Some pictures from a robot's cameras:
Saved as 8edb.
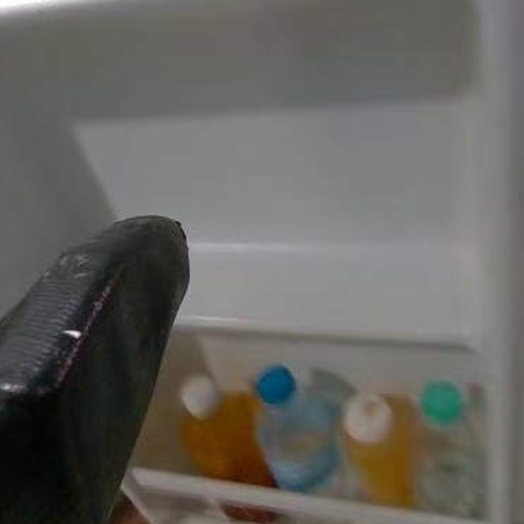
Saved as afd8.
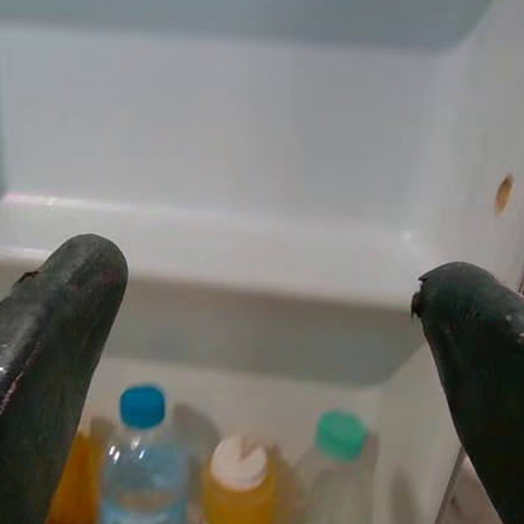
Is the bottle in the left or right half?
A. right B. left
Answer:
B.
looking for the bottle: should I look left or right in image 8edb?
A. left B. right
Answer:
B.
